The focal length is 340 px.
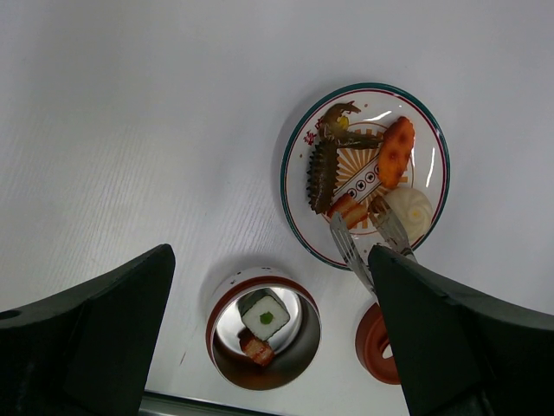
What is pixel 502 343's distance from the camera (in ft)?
0.211

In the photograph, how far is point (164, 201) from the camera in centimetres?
33.1

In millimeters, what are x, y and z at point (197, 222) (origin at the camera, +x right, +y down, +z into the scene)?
(-82, 11, 342)

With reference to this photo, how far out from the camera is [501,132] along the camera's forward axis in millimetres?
418

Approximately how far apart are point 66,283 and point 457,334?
1.133 ft

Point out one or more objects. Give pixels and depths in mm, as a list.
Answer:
- lunch box [264, 328]: 347 mm

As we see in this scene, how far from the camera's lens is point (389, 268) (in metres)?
0.127

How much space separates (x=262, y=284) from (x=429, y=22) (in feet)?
1.110

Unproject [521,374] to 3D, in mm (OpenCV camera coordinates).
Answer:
(44, 30, 60)

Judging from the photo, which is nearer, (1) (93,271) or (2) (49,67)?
(2) (49,67)

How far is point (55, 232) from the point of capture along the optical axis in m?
0.311

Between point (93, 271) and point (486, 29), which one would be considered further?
point (486, 29)

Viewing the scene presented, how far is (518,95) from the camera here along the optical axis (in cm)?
41.6

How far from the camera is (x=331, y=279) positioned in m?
0.390

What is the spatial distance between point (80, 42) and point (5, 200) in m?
0.155

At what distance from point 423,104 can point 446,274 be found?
8.48 inches

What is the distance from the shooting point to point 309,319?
0.352 metres

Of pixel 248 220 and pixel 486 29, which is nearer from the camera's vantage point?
pixel 248 220
